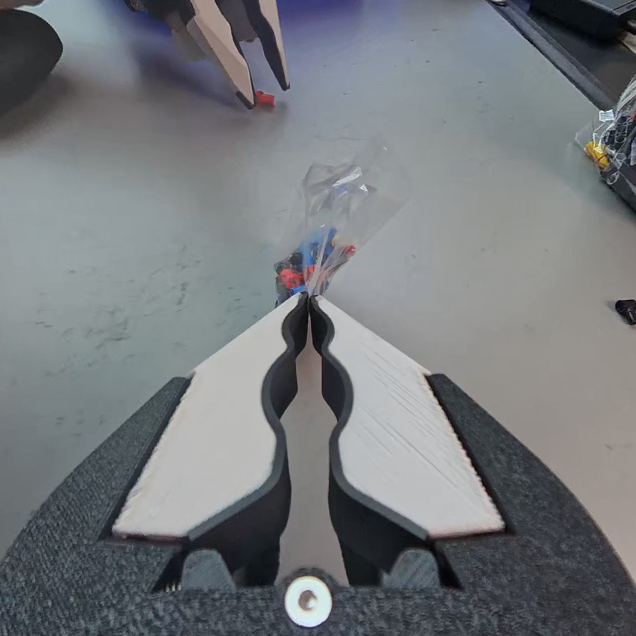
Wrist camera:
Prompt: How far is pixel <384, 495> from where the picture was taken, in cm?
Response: 6.8cm

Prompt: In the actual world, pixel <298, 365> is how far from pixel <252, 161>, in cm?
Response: 16.8cm

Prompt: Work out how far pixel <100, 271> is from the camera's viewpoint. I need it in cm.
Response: 23.1cm

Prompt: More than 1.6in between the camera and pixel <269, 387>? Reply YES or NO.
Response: YES

